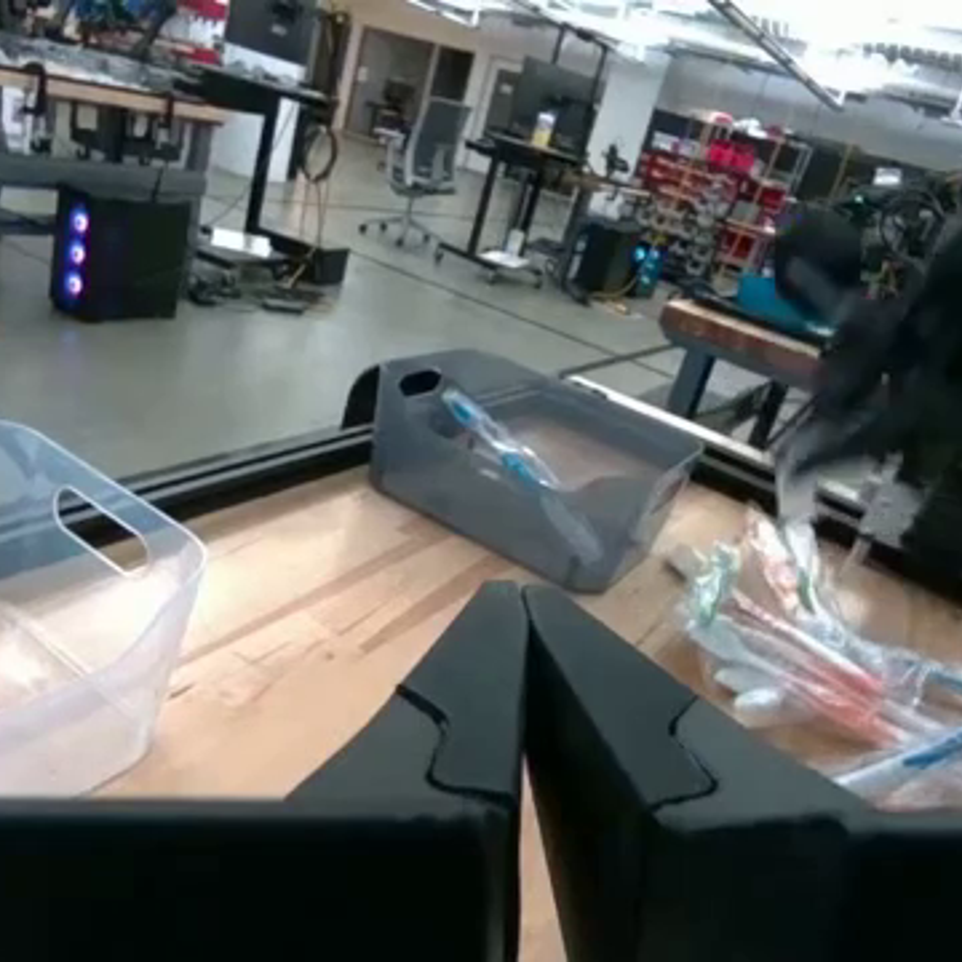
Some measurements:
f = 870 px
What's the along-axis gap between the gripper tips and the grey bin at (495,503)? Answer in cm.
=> 40.2 cm
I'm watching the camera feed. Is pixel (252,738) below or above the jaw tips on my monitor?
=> below
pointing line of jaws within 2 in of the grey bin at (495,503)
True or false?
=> false
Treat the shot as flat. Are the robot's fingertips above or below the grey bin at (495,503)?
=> below
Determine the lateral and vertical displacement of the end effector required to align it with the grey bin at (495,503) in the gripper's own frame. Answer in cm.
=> right by 2.3 cm and down by 13.6 cm
